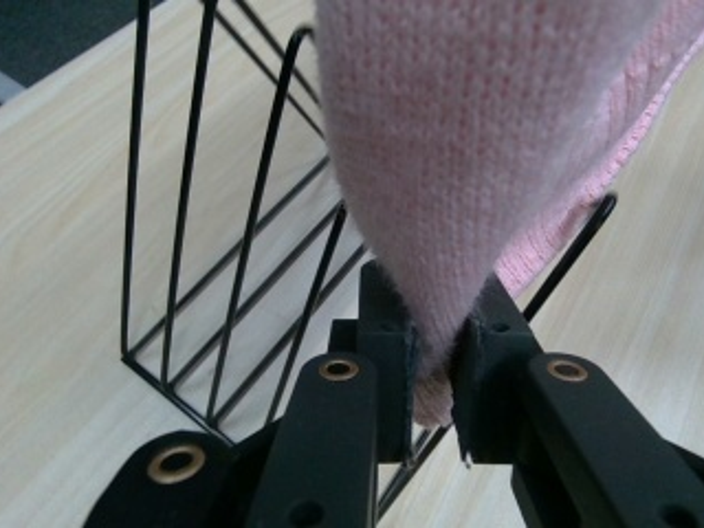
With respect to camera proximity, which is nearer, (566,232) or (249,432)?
(566,232)

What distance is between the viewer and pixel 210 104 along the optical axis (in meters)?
0.37

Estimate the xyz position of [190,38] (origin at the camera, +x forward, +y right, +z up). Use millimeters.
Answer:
(402, -133, 187)

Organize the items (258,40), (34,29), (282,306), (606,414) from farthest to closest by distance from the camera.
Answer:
1. (34,29)
2. (258,40)
3. (282,306)
4. (606,414)

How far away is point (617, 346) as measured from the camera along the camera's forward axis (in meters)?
0.28

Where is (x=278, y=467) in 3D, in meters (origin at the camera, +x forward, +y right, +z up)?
(0.054, -0.008, -0.023)

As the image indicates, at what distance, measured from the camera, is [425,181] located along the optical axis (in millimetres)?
69

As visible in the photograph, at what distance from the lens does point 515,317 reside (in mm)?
84

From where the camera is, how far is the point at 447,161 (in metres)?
0.07

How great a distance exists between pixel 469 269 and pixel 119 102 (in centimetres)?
36.8

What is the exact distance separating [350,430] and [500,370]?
1.22 inches

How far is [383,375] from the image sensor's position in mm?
81

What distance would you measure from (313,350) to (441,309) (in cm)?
20.4

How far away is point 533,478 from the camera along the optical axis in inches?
2.79

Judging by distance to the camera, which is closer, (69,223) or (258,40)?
(69,223)

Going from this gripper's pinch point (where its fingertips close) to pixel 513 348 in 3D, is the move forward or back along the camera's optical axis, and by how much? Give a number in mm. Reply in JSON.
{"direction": "back", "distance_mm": 35}

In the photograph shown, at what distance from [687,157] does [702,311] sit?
0.14m

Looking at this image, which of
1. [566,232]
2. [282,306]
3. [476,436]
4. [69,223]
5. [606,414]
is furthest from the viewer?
[69,223]

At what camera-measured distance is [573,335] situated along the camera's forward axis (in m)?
0.29

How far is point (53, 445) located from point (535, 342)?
0.26 m

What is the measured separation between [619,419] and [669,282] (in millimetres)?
304

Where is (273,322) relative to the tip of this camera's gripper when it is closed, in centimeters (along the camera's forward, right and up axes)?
(17.4, -6.2, -2.7)

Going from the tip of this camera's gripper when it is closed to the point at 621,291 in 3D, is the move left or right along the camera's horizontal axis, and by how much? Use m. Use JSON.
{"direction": "right", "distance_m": 0.160}

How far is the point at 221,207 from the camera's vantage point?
12.76 inches

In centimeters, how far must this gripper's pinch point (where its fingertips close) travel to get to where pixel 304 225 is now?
21.5

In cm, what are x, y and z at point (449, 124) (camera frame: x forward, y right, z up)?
(6.3, 1.3, 1.9)
